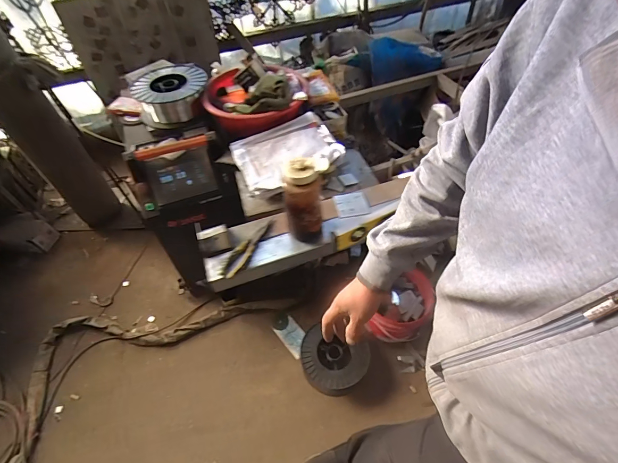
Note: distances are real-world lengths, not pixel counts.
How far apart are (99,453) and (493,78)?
1586mm

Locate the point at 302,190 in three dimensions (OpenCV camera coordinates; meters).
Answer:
(-0.014, -0.088, 0.715)

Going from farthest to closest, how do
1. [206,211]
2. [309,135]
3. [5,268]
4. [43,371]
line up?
1. [5,268]
2. [43,371]
3. [206,211]
4. [309,135]

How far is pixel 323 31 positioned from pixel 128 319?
2.068m

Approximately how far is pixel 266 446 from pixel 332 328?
0.804 m

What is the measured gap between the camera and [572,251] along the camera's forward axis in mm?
217

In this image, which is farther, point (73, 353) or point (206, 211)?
point (73, 353)

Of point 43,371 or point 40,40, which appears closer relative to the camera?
point 43,371

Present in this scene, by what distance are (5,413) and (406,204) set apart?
5.551ft

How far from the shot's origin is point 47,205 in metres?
1.995

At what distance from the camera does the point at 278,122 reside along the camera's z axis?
110.8 centimetres

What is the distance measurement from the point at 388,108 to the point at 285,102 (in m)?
1.008

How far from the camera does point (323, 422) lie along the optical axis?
119.5 centimetres

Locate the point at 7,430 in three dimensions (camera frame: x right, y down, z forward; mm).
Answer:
(-1121, 742, 1244)

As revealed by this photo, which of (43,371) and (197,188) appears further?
(43,371)

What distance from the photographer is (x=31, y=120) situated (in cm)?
145.1

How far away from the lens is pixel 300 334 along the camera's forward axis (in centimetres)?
142.0

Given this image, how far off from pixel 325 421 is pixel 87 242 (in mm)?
1530

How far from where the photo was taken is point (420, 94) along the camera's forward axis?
6.593 ft

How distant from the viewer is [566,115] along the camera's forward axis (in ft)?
0.771

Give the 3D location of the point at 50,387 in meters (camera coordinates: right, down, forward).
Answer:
(-1.012, 0.614, 1.313)

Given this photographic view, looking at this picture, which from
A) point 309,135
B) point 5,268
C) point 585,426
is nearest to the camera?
point 585,426

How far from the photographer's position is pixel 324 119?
3.767 ft
